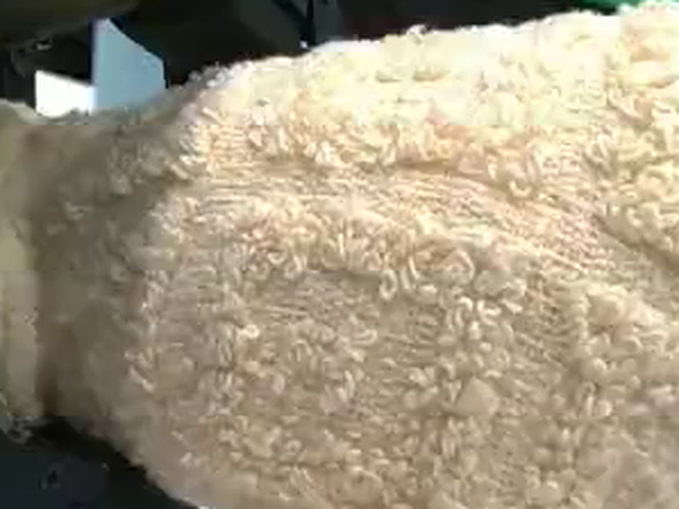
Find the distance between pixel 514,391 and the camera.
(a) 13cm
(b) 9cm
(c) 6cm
(b) 9cm

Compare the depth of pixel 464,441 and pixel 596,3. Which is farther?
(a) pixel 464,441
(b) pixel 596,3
(b) pixel 596,3

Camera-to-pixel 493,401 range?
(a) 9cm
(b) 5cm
(a) 9cm

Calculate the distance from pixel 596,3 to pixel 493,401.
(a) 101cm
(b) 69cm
(b) 69cm

